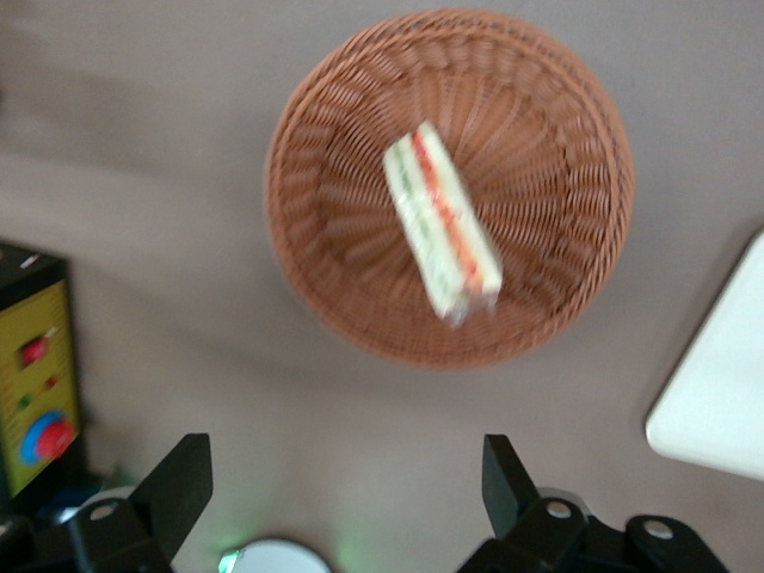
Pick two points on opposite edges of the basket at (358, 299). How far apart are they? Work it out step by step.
True size ≈ 28.8 cm
Edges: (266, 189), (633, 189)
Size in the image = 633 - 266 = 367 px
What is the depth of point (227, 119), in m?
0.42
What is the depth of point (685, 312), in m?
0.44
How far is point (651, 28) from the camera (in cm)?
34.9
